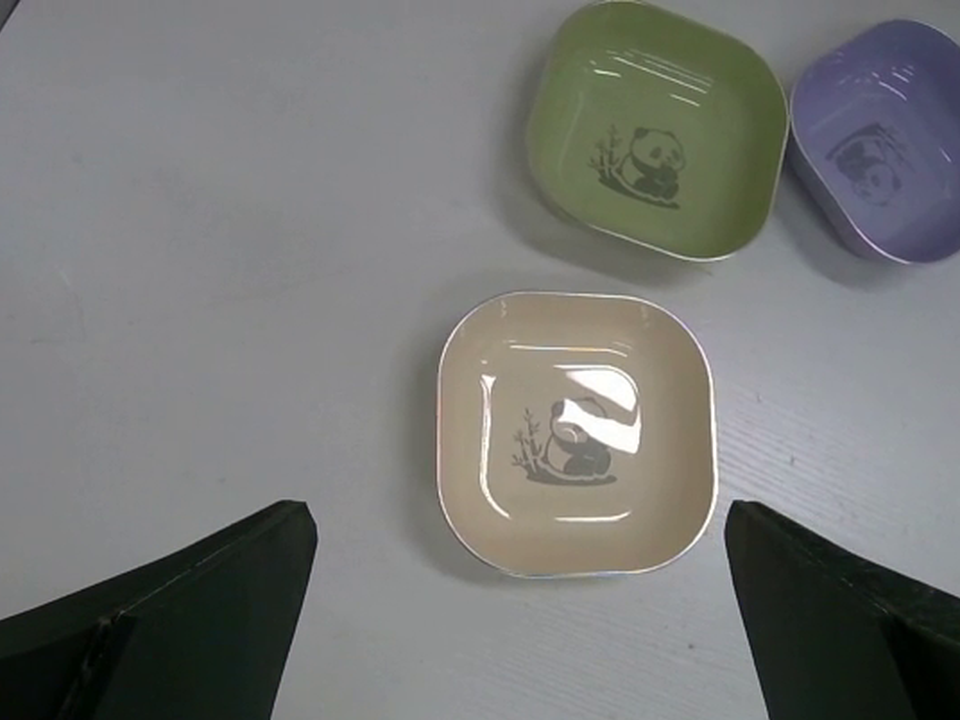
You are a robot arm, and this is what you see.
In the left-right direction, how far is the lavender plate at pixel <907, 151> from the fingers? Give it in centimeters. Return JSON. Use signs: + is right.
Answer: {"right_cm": 24}
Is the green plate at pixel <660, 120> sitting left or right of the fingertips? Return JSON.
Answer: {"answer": "right"}
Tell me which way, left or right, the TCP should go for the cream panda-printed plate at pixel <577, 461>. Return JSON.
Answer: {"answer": "right"}
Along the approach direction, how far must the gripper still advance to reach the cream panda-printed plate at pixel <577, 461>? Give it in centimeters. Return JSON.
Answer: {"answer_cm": 15}
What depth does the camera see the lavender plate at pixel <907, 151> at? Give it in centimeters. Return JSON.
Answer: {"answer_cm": 45}
